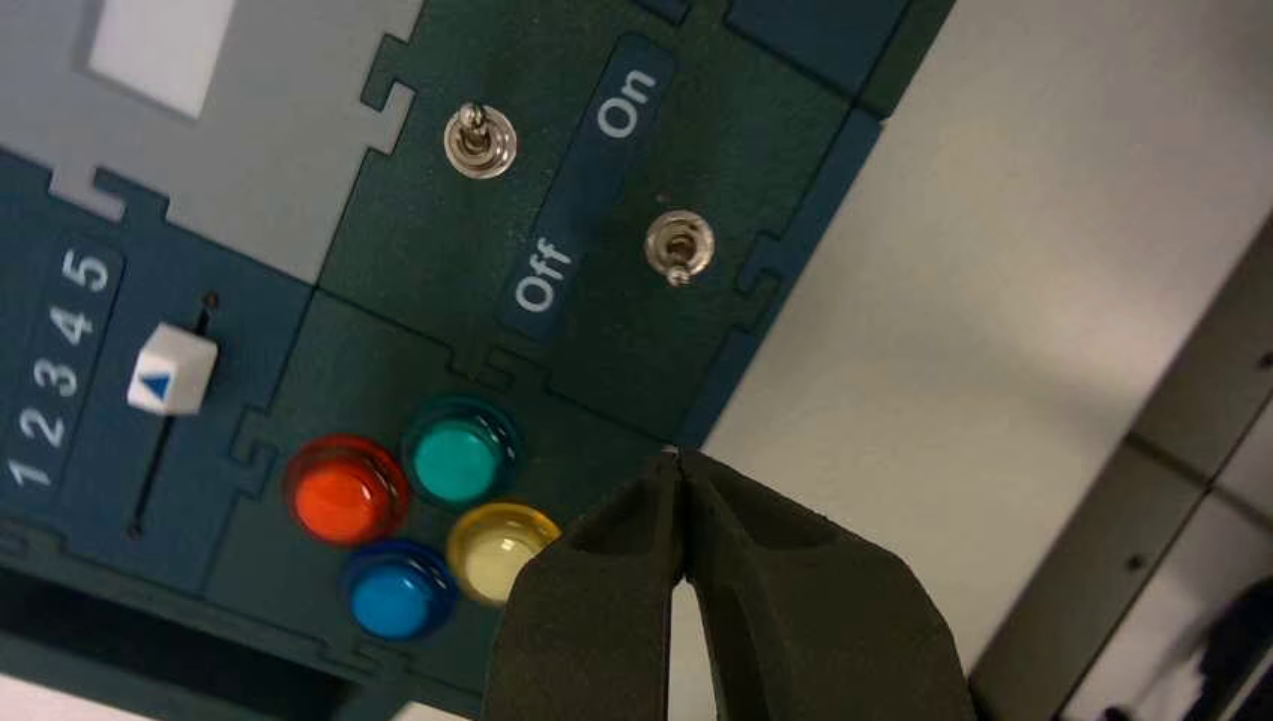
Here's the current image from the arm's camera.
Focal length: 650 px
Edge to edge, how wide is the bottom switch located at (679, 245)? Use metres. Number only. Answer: 0.018
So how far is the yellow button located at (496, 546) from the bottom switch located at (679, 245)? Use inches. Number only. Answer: 3.7
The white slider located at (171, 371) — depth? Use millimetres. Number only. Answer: 151
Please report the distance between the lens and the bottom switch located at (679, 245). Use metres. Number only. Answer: 0.163
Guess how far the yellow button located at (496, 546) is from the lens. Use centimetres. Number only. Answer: 17.9
